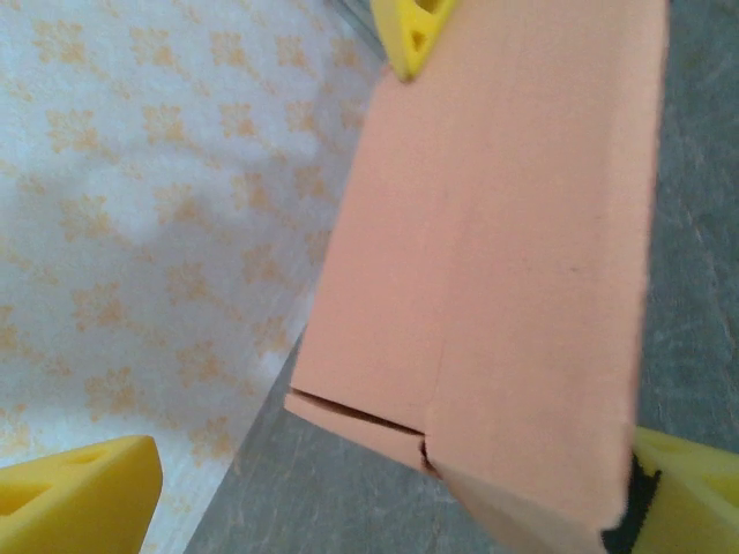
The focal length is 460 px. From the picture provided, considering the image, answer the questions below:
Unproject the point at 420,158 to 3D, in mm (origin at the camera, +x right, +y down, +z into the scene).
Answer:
(16, -34, 128)

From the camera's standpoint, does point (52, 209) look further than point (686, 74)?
Yes

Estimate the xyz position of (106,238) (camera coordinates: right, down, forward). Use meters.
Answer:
(-0.279, -0.043, 0.490)

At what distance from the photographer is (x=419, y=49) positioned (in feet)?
0.500

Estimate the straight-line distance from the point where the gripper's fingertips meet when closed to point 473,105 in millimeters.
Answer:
82

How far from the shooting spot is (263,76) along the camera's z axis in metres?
0.618

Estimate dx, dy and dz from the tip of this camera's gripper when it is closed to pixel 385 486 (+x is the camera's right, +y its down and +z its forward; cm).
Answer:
(1.5, 12.3, 24.9)

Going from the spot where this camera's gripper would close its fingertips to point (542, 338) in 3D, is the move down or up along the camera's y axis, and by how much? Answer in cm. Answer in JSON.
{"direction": "up", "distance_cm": 2.6}

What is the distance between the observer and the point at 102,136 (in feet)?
1.627

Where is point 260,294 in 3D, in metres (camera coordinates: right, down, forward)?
(-0.133, 0.022, 0.585)

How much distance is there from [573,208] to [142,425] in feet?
1.748

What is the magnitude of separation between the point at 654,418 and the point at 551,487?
0.223m

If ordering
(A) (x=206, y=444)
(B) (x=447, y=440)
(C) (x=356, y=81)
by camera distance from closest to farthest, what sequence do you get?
1. (B) (x=447, y=440)
2. (A) (x=206, y=444)
3. (C) (x=356, y=81)

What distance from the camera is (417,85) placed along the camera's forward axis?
15.2cm

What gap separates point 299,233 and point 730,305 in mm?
486

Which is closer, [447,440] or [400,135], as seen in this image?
[447,440]

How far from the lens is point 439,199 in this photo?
109mm

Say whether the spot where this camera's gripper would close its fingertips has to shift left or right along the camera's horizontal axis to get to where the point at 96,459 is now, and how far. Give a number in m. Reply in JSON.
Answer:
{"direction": "left", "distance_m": 0.048}

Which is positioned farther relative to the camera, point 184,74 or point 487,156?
point 184,74

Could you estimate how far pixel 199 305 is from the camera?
540mm

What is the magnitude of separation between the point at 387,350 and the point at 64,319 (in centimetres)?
47.2

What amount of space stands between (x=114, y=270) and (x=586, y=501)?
20.90 inches

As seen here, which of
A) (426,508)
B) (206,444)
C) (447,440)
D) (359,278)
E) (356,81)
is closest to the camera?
(447,440)

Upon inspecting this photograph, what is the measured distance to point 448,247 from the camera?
0.318 ft

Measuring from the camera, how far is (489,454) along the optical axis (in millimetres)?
68

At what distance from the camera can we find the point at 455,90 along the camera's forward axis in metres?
0.122
